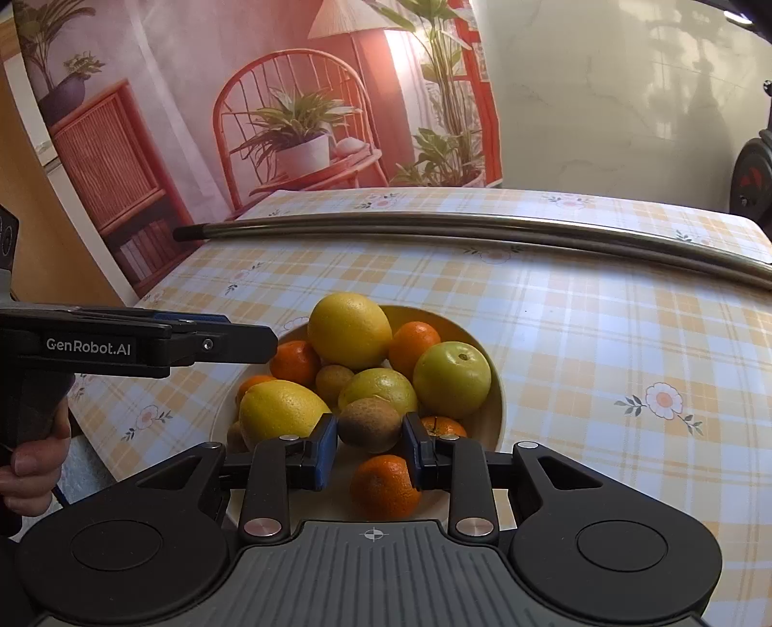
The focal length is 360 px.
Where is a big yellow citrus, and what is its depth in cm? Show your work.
Position in the image: (350, 331)
Endpoints: (308, 322), (392, 339)
Size in the image = √((392 − 308)² + (339 − 322)²) = 86 px
Real size ≈ 6.2 cm
Depth = focal length × real size / size in the image = 360 × 6.2 / 86 = 26.0 cm
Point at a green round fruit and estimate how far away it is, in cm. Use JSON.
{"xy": [451, 379], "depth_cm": 19.6}
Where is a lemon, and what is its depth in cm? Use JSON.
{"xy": [282, 410], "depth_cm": 19.6}
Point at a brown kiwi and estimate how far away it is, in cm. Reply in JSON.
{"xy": [369, 422], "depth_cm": 13.3}
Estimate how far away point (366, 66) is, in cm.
73.9
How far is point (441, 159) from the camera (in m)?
1.004
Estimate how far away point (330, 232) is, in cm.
45.8
